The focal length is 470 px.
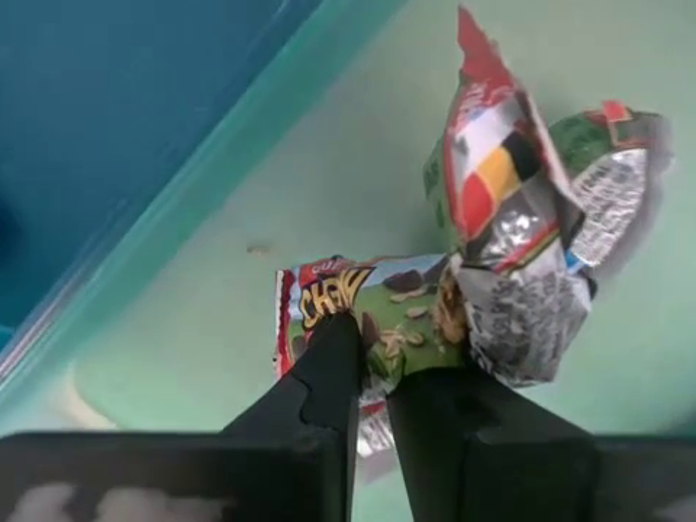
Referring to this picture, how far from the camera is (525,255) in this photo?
0.245 ft

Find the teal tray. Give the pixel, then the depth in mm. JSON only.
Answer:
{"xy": [215, 313], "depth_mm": 153}

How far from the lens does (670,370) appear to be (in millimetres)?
159

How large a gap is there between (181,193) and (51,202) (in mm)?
41

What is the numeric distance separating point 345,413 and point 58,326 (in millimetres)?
132

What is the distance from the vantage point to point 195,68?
0.409 ft

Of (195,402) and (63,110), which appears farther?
(195,402)

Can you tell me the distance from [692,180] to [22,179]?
196mm

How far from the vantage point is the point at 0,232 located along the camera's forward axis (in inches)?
5.48

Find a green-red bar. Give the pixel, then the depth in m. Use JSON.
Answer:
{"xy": [392, 322], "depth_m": 0.089}

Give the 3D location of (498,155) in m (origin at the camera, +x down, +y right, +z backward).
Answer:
(-0.016, 0.023, -0.075)

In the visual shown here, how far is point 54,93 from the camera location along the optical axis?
0.410 ft

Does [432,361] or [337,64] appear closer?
[432,361]

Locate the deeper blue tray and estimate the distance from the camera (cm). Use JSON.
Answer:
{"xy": [70, 131], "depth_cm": 12.9}

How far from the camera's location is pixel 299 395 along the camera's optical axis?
66 millimetres

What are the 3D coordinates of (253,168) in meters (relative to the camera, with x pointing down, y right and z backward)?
(-0.027, -0.028, -0.136)

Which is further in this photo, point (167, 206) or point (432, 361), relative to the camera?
point (167, 206)

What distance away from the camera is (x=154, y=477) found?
1.34 inches

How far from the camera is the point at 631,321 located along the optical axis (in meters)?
0.15

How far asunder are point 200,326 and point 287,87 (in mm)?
81
